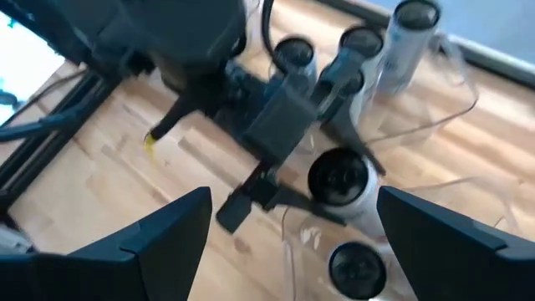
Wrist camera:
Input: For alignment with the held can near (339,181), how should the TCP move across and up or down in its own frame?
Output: 4.5 centimeters right; 4.7 centimeters down
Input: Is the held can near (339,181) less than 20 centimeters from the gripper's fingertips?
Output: yes
